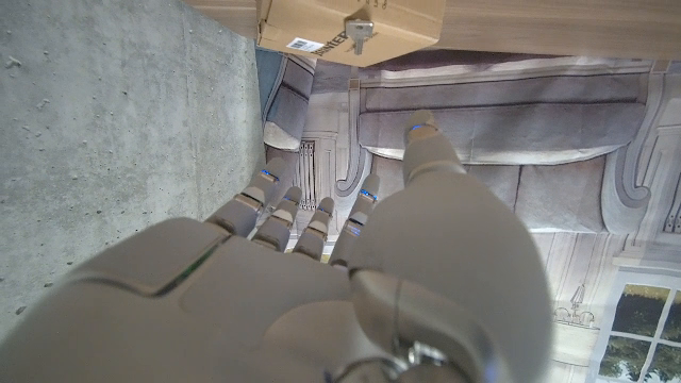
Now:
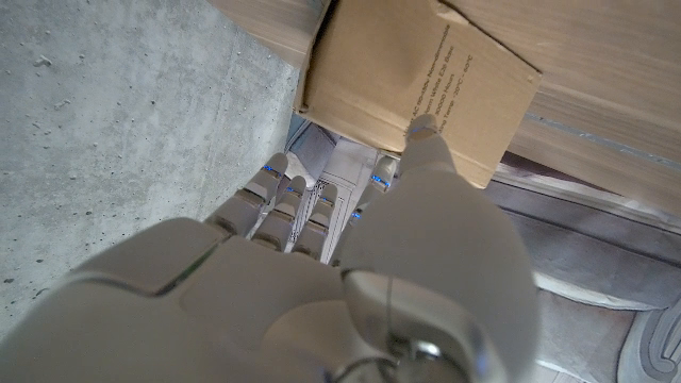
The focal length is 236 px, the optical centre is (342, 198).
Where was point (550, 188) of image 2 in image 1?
[510, 72]
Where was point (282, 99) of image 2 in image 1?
[245, 75]
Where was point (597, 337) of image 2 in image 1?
[580, 190]
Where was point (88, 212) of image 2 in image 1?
[98, 211]
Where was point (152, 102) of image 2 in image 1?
[124, 93]
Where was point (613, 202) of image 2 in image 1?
[565, 65]
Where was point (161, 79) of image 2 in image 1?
[125, 67]
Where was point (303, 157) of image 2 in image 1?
[282, 122]
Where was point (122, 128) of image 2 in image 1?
[105, 122]
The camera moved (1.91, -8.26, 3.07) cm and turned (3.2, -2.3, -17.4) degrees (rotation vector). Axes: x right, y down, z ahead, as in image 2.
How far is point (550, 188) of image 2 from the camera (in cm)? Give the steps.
In image 1: (510, 72)
Lens distortion: small, but non-square pixels can throw off triangulation
Depth by eye ≈ 48.0 cm
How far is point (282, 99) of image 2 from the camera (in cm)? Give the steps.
In image 1: (245, 75)
Lens distortion: small, but non-square pixels can throw off triangulation
Depth by eye ≈ 58.5 cm
